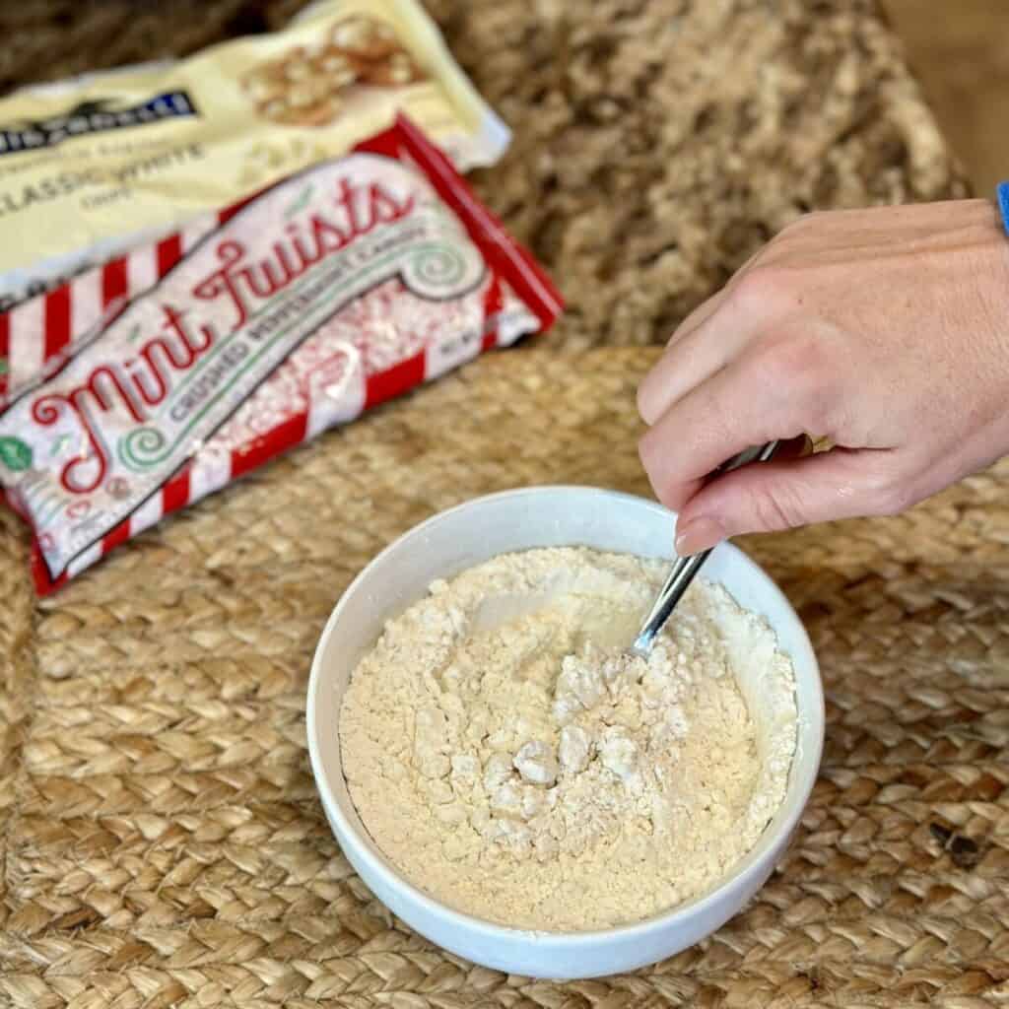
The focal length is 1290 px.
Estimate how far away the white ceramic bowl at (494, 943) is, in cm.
57.9
